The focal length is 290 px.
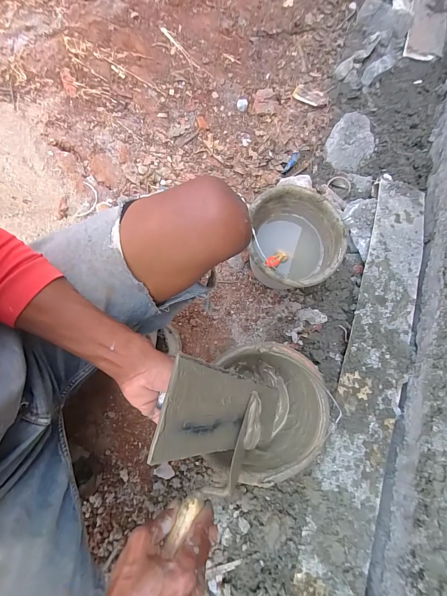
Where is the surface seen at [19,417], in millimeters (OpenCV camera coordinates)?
(-274, 160, 387)

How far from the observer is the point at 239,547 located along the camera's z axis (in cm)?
59.8

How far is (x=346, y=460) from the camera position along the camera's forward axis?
2.090 feet

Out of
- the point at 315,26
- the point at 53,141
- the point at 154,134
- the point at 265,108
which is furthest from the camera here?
the point at 315,26

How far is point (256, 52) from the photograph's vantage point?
109.2cm

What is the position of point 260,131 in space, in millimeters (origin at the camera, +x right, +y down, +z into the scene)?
(129, -583, 1011)

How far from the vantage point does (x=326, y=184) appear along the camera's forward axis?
0.947 metres

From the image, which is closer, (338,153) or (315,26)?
(338,153)

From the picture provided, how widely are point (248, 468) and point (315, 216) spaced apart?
0.602 metres

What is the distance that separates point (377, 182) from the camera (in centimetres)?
97.2

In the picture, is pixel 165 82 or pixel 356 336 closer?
pixel 356 336

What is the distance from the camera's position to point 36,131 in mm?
819

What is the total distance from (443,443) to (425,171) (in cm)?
91.0

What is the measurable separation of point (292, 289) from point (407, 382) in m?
0.351

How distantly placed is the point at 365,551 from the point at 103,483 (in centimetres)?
55.6

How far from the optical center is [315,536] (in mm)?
596

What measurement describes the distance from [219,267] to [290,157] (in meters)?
0.498

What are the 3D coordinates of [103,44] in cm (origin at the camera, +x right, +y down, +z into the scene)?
(-37.4, -79.3, 90.0)

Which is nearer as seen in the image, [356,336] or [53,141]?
[356,336]

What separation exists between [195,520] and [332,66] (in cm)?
149.4

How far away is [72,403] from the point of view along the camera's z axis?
25.03 inches

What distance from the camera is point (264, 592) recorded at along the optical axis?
562 millimetres

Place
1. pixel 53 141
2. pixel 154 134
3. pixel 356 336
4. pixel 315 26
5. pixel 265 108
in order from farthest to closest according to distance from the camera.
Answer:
1. pixel 315 26
2. pixel 265 108
3. pixel 154 134
4. pixel 53 141
5. pixel 356 336
